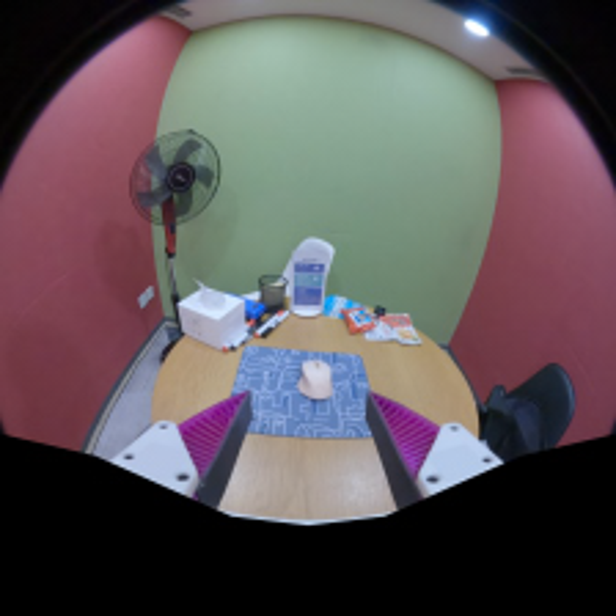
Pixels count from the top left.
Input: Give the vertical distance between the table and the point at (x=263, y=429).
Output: about 0.0cm
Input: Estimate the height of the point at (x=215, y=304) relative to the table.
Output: about 10.7cm
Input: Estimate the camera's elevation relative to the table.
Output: about 40.5cm
